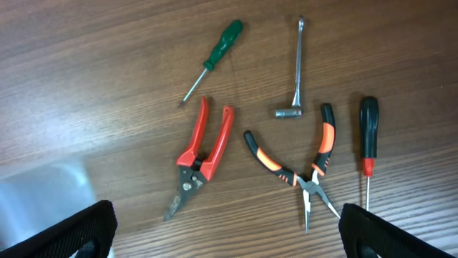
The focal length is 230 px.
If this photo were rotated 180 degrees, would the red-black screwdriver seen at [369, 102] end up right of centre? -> no
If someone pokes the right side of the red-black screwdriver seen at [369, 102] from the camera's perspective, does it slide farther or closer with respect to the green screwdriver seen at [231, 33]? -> closer
